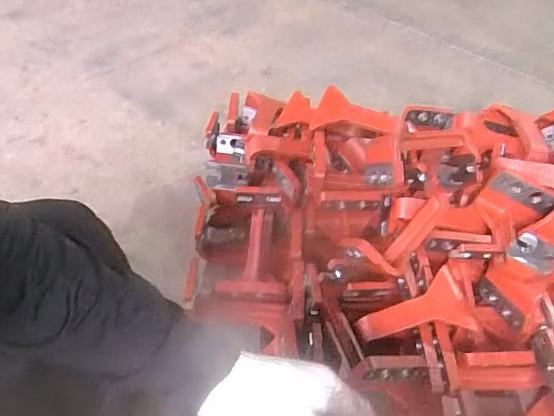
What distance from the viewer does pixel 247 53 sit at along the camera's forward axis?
156.2cm

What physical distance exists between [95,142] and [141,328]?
0.931m

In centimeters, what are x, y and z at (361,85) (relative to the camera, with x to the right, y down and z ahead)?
(25.7, -36.9, 150.1)

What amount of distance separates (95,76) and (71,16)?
371mm

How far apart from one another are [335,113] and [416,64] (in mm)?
877

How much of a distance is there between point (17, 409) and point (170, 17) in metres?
1.331

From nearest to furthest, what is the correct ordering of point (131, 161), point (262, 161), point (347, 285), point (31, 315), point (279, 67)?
point (31, 315)
point (347, 285)
point (262, 161)
point (131, 161)
point (279, 67)

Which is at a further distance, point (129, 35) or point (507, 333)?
point (129, 35)

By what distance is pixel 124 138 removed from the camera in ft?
3.968

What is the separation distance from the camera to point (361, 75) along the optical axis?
1521mm

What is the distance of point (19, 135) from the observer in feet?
3.785

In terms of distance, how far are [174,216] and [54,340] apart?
71.0 cm

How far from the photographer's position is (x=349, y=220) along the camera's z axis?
0.828 metres

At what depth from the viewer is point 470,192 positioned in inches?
33.21

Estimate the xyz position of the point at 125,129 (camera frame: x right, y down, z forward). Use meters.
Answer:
(-0.369, -0.192, 1.229)

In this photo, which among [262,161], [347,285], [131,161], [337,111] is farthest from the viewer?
[131,161]

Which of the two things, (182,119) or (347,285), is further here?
(182,119)

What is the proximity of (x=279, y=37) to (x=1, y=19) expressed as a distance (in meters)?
0.879

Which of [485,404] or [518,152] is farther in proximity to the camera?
[518,152]

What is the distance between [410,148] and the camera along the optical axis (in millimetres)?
802

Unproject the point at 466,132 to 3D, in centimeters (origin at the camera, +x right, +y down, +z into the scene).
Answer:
(31.8, -12.7, 82.8)

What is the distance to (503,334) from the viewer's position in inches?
29.38

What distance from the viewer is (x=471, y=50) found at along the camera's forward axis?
1.660 metres
